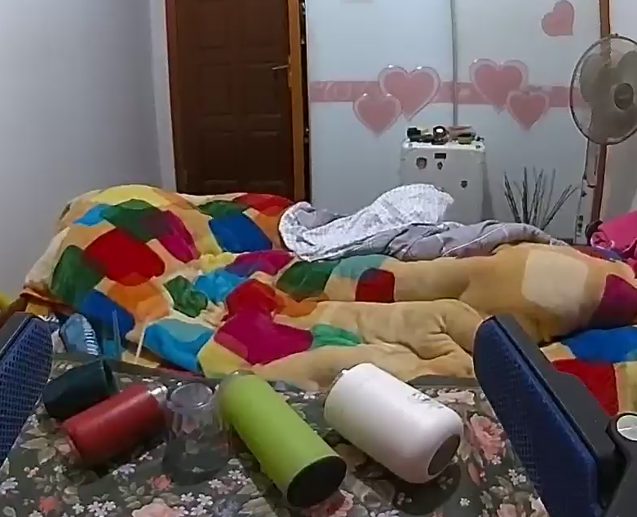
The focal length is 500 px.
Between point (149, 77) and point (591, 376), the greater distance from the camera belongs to point (149, 77).
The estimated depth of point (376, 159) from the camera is 238.9 cm.
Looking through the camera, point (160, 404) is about 53.4 cm away.
